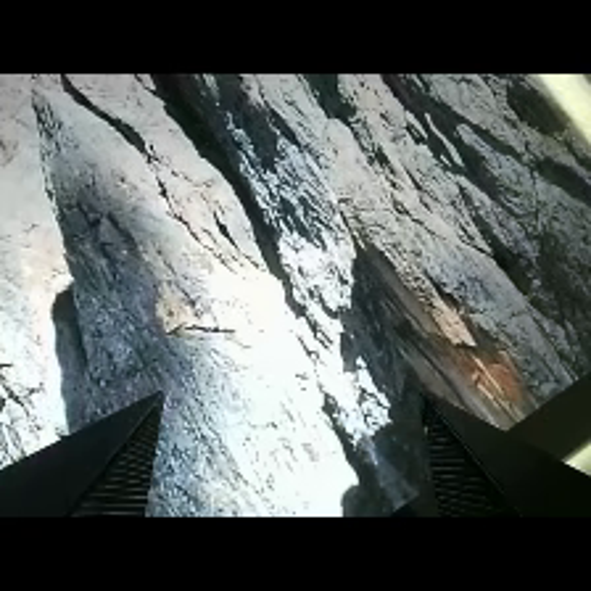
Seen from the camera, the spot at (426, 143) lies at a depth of 0.445 m.
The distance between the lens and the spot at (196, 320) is 0.407 m.
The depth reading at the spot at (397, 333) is 0.413 m.
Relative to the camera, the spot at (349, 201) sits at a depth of 0.432 m.
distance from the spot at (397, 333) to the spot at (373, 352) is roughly 0.020 m
